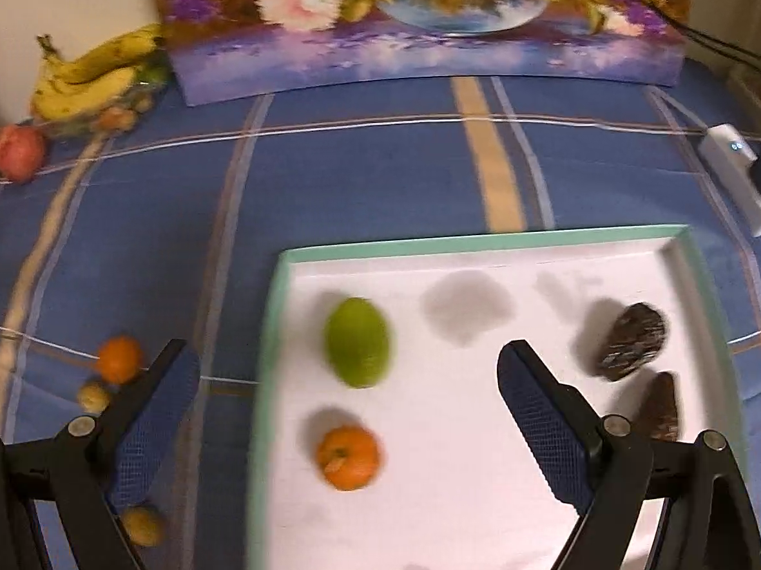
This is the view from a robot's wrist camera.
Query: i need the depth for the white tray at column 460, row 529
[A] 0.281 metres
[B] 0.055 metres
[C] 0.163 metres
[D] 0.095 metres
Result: C
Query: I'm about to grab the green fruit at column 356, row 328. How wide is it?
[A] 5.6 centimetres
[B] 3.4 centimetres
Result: B
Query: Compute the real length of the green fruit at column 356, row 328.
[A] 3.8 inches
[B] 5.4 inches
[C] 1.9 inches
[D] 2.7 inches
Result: C
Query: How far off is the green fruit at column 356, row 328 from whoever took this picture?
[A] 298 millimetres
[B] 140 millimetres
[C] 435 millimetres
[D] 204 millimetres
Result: D
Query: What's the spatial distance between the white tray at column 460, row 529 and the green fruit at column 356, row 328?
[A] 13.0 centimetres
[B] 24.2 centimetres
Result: A
